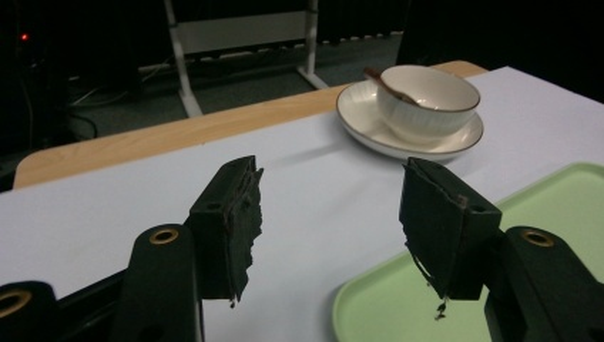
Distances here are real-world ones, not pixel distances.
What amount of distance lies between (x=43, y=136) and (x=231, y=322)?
138.3 centimetres

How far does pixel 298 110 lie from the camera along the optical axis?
48.2 cm

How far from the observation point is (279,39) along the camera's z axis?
1.778m

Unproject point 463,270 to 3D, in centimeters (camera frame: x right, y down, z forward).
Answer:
(4.0, 2.5, 7.7)

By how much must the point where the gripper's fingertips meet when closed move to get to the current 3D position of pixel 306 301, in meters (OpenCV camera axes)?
(-0.006, 0.090, 0.117)

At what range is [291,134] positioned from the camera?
395 millimetres

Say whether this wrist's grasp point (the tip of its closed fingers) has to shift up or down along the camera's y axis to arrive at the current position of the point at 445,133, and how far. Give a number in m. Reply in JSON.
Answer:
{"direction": "up", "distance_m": 0.049}

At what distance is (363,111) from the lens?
0.424 metres

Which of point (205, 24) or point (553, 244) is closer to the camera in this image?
point (553, 244)

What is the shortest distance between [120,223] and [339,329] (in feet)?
0.697

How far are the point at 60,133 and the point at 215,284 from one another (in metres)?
1.541

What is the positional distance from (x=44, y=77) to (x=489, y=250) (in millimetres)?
1825

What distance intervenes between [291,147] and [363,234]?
0.145 m

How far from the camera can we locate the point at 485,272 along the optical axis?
0.076m

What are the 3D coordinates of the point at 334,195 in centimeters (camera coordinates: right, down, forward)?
(3.2, 2.5, 31.6)

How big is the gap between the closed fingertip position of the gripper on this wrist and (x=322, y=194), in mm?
203

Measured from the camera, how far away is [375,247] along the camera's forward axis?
0.270 m

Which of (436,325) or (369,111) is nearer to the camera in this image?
(436,325)

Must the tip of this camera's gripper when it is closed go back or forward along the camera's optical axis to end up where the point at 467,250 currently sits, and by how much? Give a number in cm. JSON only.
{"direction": "back", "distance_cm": 3.9}

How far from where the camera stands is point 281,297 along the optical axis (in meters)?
0.232

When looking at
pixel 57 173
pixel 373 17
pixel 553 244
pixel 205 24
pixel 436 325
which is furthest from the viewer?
pixel 373 17

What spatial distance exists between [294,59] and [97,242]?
2119mm

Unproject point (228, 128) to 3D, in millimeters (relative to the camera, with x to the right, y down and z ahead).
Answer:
(-103, -60, 435)

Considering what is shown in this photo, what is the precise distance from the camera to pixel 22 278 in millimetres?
236

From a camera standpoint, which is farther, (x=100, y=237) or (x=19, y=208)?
(x=19, y=208)

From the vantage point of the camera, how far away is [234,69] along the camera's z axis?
2.028 meters

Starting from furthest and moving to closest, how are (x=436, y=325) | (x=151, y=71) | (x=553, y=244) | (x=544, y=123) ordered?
1. (x=151, y=71)
2. (x=544, y=123)
3. (x=436, y=325)
4. (x=553, y=244)
